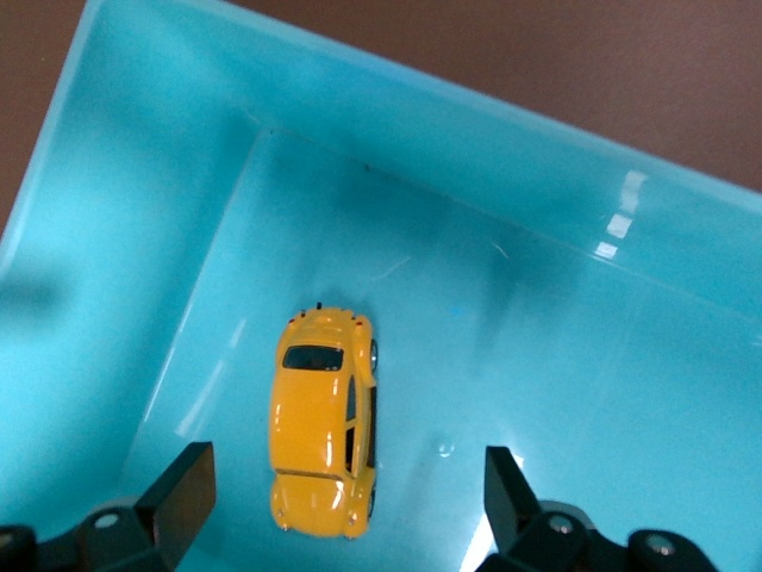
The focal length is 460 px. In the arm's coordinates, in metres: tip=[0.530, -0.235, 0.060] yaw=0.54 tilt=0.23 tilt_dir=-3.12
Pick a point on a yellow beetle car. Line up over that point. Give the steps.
Yellow beetle car: pixel (324, 420)
Where the gripper would land: (385, 410)
Gap right in the picture ≈ -0.020 m
Gap up in the picture ≈ 0.004 m
Picture right, in the arm's axes = (cos(yaw), sin(yaw)) = (cos(0.54), sin(0.54)) = (0.858, 0.514)
Picture up, in the arm's axes = (-sin(yaw), cos(yaw)) = (-0.514, 0.858)
Move = gap right × picture right + gap up × picture up = -0.020 × (0.858, 0.514) + 0.004 × (-0.514, 0.858) = (-0.019, -0.007) m
New position = tip + move = (0.530, -0.235) + (-0.019, -0.007) = (0.511, -0.242) m
Distance to move = √((-0.019)² + (-0.007)²) = 0.02025 m
Lined up before the move (within 0.02 m)? 0.02025 ≥ 0.02, so no
